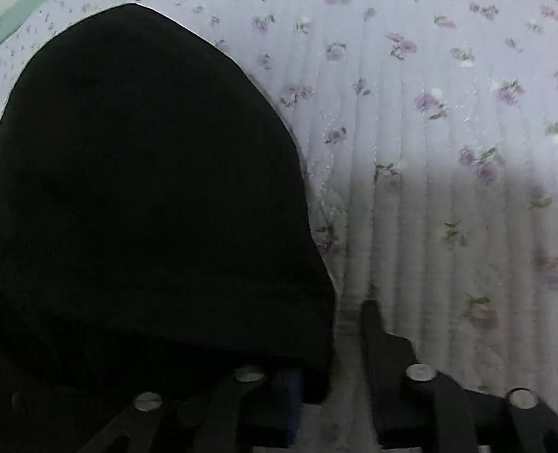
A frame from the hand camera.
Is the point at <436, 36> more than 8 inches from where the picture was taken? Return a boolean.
false
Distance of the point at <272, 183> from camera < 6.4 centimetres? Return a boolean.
false
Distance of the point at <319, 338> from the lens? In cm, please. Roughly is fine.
11 centimetres
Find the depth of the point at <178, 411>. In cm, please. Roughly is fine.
7 centimetres
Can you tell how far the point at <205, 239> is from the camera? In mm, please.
118 millimetres
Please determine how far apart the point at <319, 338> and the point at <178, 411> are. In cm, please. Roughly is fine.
6 centimetres
